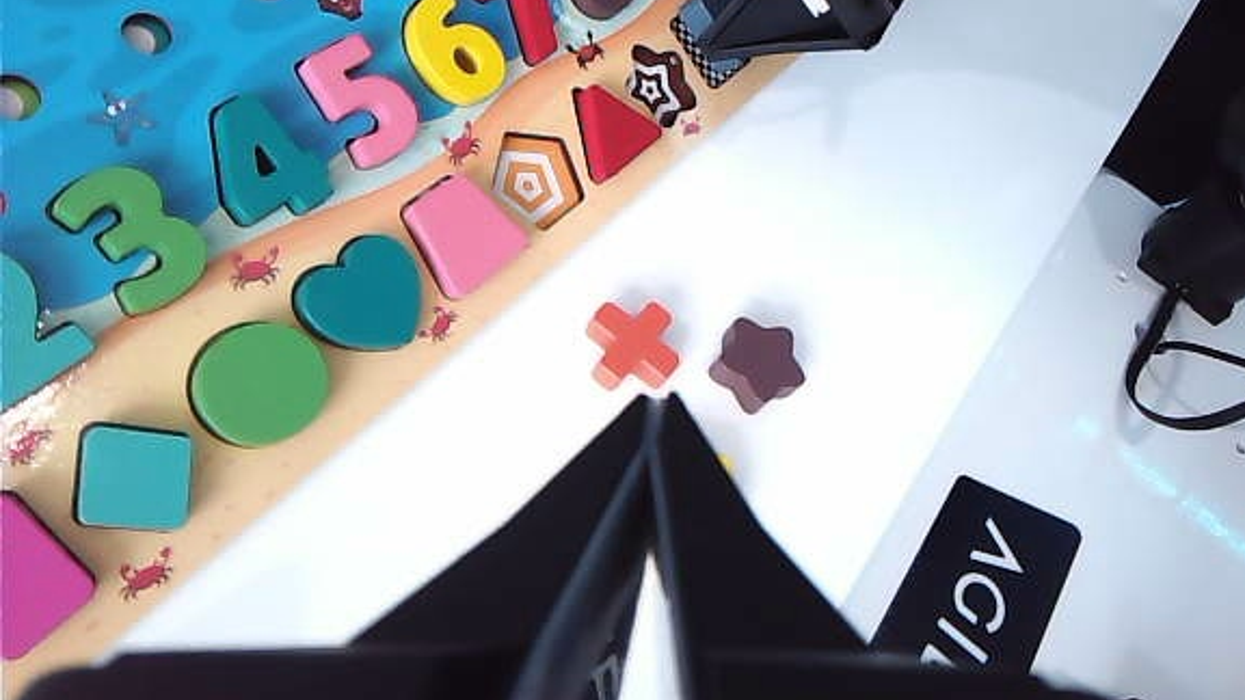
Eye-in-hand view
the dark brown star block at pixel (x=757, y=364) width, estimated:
3.8 cm
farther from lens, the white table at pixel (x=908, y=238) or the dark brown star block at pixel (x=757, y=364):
the white table
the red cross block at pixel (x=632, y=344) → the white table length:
17.9 cm
